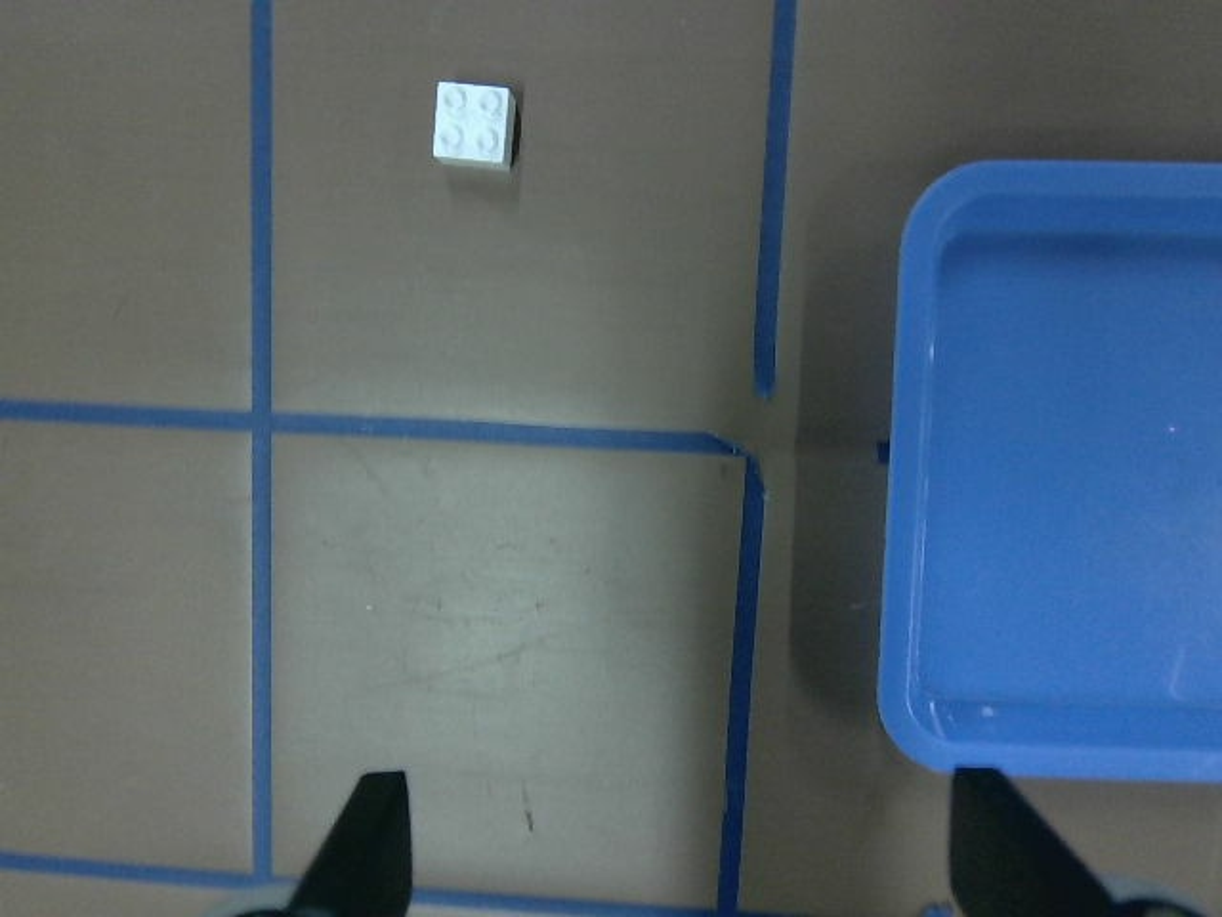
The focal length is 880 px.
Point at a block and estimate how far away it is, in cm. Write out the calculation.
Location: (472, 128)
Edges: (472, 165), (477, 85)
Span in the image = sqrt((477 - 472)^2 + (165 - 85)^2) = 80 px
Actual span: about 3.5 cm
Distance from the camera = focal length * actual span / span in the image = 880 * 3.5 / 80 = 38.5 cm
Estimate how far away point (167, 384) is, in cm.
43.1
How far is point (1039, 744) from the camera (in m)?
0.40
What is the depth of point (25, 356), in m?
0.43
